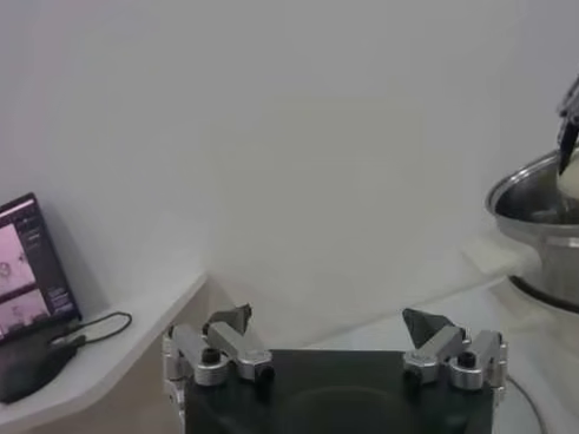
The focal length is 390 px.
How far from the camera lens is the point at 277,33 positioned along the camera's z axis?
26.05 inches

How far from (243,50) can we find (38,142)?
0.45 m

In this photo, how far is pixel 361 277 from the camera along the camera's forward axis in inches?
27.56

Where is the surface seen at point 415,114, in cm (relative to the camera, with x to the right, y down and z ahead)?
(21.2, -17.0, 64.1)

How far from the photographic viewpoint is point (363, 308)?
70.5 cm

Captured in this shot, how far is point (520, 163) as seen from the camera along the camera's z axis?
623mm

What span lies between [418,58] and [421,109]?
0.08 metres

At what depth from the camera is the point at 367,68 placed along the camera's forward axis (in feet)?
2.11

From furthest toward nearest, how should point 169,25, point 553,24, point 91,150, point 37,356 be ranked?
point 91,150, point 169,25, point 553,24, point 37,356

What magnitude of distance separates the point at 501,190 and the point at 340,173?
0.983 ft

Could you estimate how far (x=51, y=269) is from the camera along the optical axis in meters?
0.79

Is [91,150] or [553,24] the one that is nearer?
[553,24]

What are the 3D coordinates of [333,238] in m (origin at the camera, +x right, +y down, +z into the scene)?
(0.080, 0.040, 0.701)

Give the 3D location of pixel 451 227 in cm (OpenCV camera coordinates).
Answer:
(28.0, 1.7, 65.7)

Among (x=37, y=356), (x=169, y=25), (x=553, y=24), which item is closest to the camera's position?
(x=37, y=356)

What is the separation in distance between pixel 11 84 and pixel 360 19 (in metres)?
0.67

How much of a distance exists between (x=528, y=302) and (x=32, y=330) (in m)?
0.88

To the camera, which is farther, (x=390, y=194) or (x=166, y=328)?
(x=390, y=194)

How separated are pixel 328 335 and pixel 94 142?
574mm

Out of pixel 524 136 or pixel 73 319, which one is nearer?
pixel 524 136

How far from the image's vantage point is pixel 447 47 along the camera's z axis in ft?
2.02

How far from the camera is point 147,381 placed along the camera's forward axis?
0.81m

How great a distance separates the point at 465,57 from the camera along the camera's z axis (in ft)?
2.01
